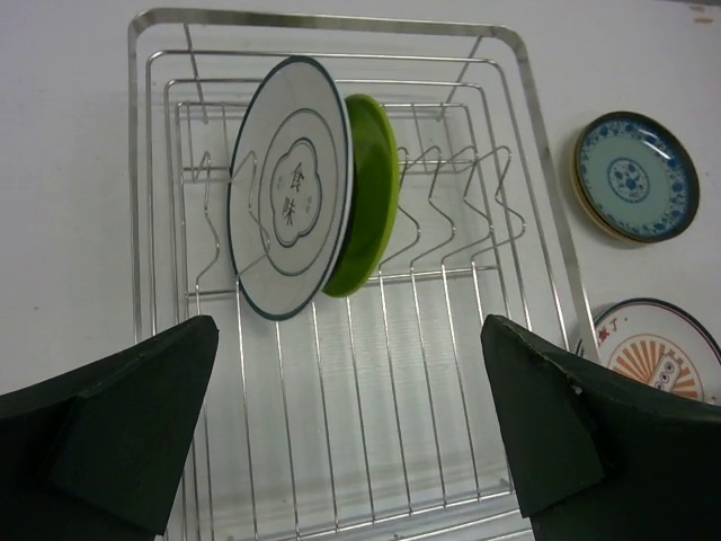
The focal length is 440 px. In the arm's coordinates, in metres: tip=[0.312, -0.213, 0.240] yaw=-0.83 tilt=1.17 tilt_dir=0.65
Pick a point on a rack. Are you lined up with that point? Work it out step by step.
Rack: pixel (327, 19)
Going straight down, the gripper lands at: (298, 365)
Gap right in the picture ≈ 0.005 m
Gap up in the picture ≈ 0.250 m
Picture right, in the arm's axes = (cos(yaw), sin(yaw)) = (cos(-0.83), sin(-0.83)) = (0.675, -0.738)
Picture up, in the arm's axes = (-sin(yaw), cos(yaw)) = (0.738, 0.675)
Move = gap right × picture right + gap up × picture up = 0.005 × (0.675, -0.738) + 0.250 × (0.738, 0.675) = (0.188, 0.165) m
Goal = tip + move = (0.312, -0.213) + (0.188, 0.165) = (0.500, -0.048) m
Length of the move = √(0.188² + 0.165²) = 0.250 m
Lined up (within 0.02 m)? 0.250 ≥ 0.02, so no
